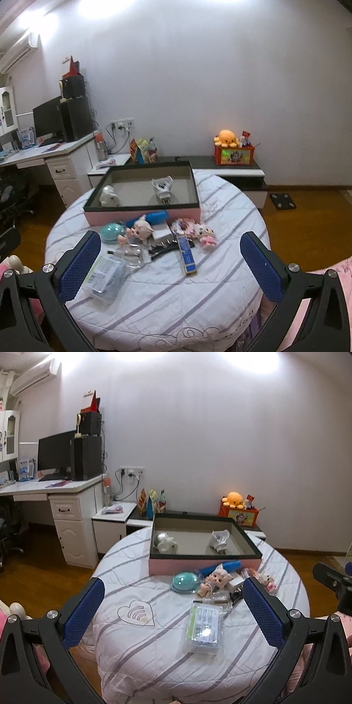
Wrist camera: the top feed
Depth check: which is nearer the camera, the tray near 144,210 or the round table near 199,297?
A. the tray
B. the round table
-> B
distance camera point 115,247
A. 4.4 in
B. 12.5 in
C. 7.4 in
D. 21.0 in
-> B
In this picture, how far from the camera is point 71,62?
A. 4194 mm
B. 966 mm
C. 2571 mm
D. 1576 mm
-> B
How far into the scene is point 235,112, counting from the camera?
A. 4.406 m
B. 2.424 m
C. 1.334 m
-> C
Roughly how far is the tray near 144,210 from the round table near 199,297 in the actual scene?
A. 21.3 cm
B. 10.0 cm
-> A
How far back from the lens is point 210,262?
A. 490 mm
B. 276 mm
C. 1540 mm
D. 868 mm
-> B
